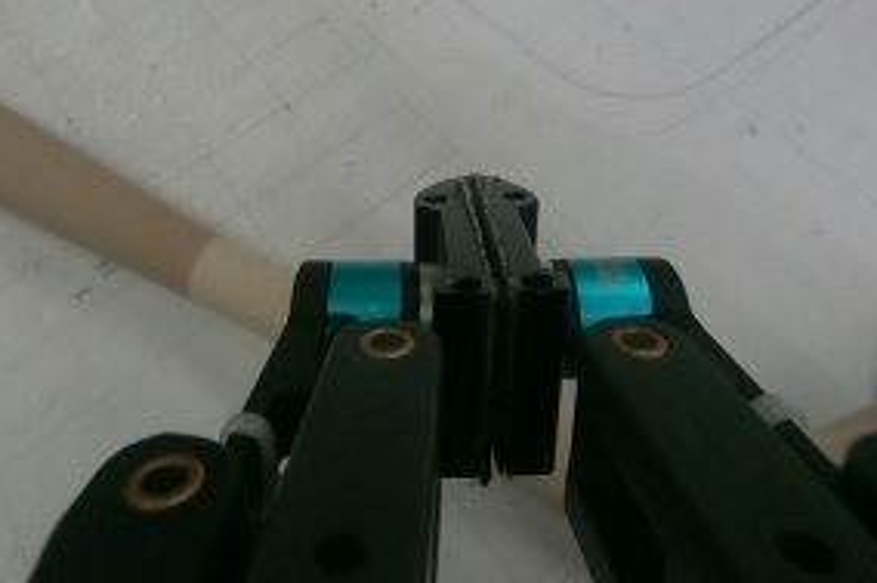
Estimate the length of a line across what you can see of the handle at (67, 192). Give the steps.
True size ~ 1.9 cm
Edges: (48, 229), (87, 155)
Apparent size = sqrt((87 - 48)**2 + (229 - 155)**2) = 84 px
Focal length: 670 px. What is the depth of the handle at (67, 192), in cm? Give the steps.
Depth = focal length * true size / apparent size = 670 * 1.9 / 84 = 15.2 cm
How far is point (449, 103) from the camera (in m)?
0.17
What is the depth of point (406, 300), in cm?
7.7
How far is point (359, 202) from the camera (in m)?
0.15
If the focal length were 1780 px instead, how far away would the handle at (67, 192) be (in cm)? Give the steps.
Depth = focal length * true size / apparent size = 1780 * 1.9 / 84 = 40.3 cm
